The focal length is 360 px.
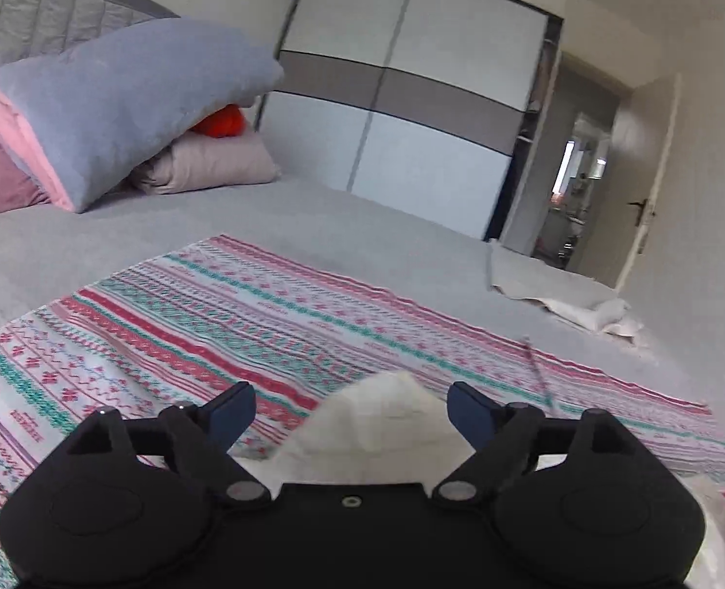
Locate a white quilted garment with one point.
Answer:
(382, 425)

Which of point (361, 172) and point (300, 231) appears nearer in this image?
point (300, 231)

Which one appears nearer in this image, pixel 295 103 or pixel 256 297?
pixel 256 297

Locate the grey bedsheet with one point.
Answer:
(334,216)

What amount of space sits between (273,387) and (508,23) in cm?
235.3

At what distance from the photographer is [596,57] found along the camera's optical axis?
1830mm

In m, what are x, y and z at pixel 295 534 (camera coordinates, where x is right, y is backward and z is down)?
(-0.010, -0.048, 0.039)

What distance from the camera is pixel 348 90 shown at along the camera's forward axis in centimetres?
194.1

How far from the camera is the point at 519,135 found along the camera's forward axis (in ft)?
6.086

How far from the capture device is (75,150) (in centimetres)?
46.6

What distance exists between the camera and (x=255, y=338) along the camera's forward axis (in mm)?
357

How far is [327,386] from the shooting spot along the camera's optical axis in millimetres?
325

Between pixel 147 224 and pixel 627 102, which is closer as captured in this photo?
pixel 147 224

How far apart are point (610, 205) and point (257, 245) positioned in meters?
2.497

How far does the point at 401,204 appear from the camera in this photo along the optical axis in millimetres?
2104

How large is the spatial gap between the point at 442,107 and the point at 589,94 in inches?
94.10

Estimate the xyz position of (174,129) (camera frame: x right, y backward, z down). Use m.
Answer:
(-0.419, -0.671, -0.374)

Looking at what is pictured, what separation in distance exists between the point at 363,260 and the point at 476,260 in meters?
0.449

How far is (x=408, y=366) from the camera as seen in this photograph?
0.397m
